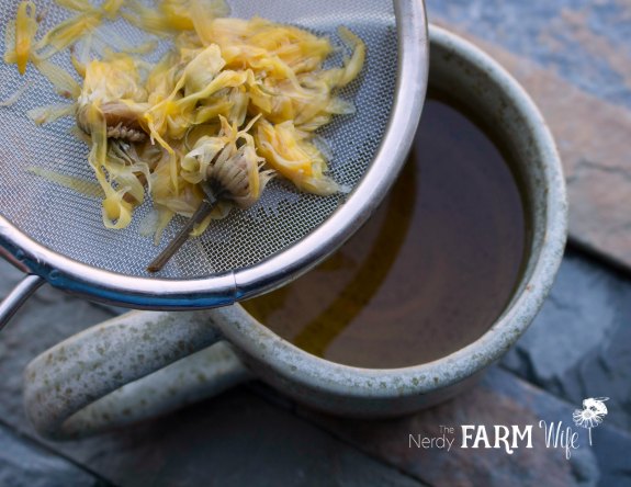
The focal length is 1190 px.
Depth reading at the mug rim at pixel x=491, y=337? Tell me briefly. Its depth is about 25.9 centimetres.
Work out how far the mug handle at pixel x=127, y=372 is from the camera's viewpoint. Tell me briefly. Estimated at 26.0 centimetres.
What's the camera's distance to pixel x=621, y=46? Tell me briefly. Maybe 35.7 centimetres.
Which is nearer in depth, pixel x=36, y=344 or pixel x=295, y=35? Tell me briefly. Pretty sure it's pixel x=295, y=35.
